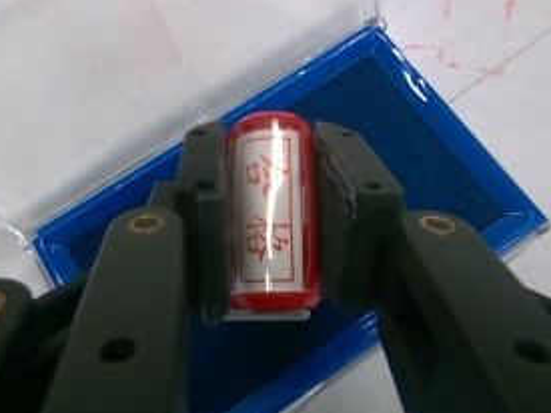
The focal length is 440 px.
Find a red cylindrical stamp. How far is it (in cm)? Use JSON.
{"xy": [269, 139], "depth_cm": 10.5}
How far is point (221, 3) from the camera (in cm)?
16.9
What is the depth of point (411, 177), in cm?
13.3
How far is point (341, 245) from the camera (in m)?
0.088
